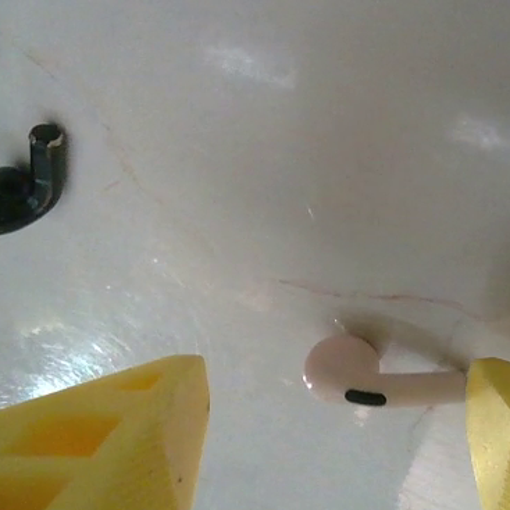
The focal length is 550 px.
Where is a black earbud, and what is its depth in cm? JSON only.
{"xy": [13, 196], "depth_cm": 11.5}
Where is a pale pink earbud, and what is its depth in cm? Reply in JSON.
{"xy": [342, 363], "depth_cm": 10.9}
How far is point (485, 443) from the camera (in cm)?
8.4
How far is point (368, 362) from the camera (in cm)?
11.1
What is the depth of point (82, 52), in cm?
9.3
